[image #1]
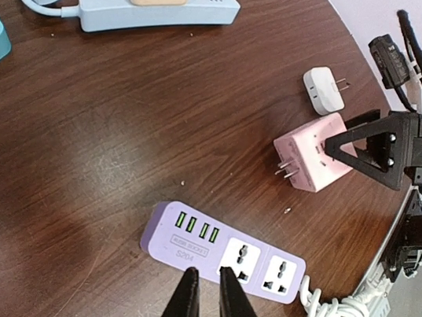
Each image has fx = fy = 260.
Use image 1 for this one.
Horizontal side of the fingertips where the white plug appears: right
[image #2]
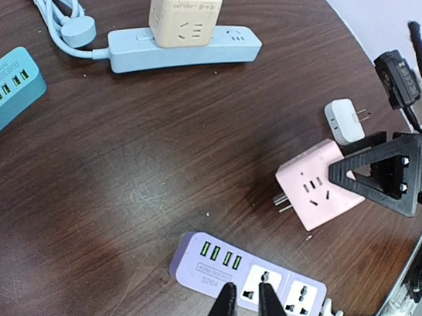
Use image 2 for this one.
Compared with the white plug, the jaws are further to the left in the image.
